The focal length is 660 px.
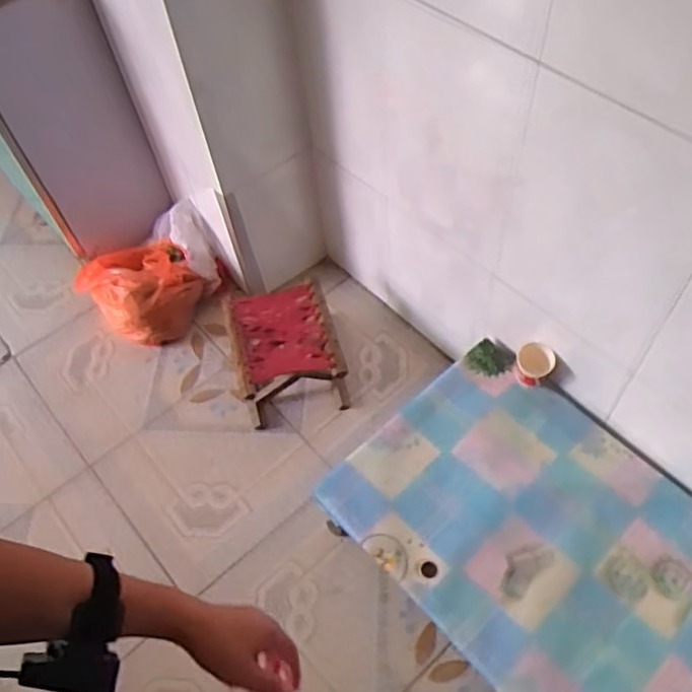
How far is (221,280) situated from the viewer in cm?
170.8

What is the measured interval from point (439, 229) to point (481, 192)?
130 millimetres

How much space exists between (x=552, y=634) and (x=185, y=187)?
1.203 meters

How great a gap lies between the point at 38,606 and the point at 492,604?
2.553ft

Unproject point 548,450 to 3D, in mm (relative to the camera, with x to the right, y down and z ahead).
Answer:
(359, 184, 1170)

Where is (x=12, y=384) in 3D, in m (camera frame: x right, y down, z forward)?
(-0.839, 0.096, 1.661)

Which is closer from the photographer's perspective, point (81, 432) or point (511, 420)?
point (511, 420)

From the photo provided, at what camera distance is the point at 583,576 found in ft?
3.509

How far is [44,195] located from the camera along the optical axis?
1.669 meters

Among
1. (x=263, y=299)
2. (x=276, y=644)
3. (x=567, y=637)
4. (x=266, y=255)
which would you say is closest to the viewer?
(x=276, y=644)

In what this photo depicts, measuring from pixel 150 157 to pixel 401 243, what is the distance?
0.691 metres

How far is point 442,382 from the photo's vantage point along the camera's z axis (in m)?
1.296

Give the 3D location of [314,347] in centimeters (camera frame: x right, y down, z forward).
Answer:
(-6.9, 0.3, 142.8)

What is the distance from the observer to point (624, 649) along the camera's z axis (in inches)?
39.73

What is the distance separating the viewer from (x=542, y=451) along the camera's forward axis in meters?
1.171

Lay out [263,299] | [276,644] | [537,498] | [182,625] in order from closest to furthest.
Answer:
[182,625], [276,644], [537,498], [263,299]

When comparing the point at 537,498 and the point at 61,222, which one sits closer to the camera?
the point at 537,498

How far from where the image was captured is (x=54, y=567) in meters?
0.471

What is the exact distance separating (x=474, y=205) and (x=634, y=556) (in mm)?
709

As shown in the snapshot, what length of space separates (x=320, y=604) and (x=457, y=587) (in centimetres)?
33.4

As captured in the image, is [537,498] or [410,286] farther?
[410,286]

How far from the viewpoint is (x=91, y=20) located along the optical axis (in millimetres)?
1361

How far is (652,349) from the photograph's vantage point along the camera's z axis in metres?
1.049
